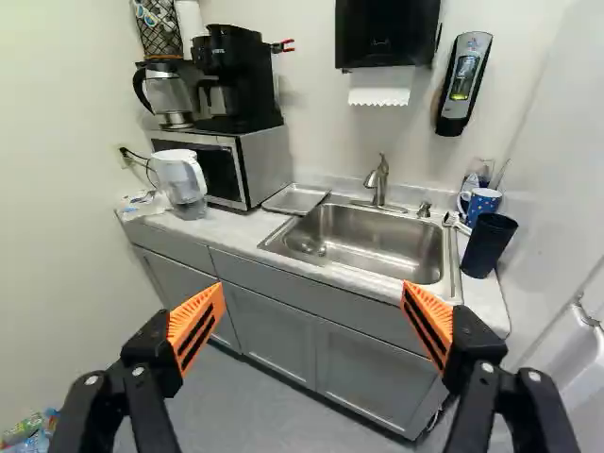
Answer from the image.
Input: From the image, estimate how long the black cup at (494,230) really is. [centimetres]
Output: I'd put the black cup at (494,230) at 17.7 cm.
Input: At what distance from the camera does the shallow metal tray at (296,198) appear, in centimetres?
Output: Roughly 103.5 cm from the viewpoint.
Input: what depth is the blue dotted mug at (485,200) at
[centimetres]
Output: Approximately 74.2 cm.
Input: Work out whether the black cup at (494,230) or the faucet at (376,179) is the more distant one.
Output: The faucet sits farther back.
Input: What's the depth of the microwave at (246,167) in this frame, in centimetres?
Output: The camera is 82.8 cm from the microwave at (246,167).
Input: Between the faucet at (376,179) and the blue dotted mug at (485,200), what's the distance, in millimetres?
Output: Estimated: 366 mm.
